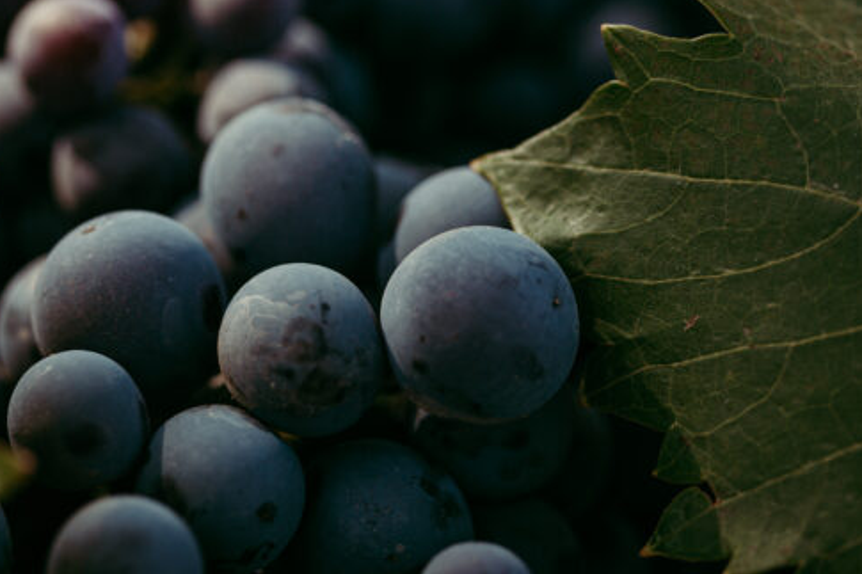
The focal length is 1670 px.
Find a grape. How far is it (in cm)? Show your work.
Position in the image: (480, 324)
Edges: (399, 265), (562, 382)
Size in the image = √((562 − 399)² + (382 − 265)²) = 201 px
Real size ≈ 1.5 cm
Distance from the camera = focal length × real size / size in the image = 1670 × 1.5 / 201 = 12.5 cm
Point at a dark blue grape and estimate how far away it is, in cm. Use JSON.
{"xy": [374, 528], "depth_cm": 12.7}
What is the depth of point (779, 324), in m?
0.132
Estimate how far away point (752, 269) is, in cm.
13.3
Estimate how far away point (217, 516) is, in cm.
12.3
